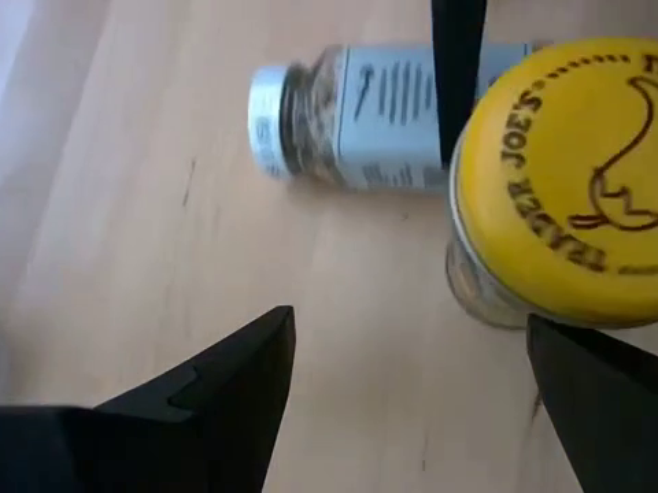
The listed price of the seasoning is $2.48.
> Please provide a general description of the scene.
Two containers rest on a light wooden surface, one upright with a yellow Trader Joe's lid and the other lying on its side with a pale cap and a light blue label. Dark gripper parts extend into the view from the edges of the image.
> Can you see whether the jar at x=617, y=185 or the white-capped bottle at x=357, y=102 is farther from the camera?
the white-capped bottle
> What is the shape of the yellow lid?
The yellow lid is round, like a flat disc.
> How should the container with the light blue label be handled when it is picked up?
It should be grasped gently around its body and kept from rolling, as it is lying on its side.
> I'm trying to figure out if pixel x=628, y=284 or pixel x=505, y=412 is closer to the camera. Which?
pixel x=628, y=284
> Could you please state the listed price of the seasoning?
The listed price of the seasoning is $2.48.
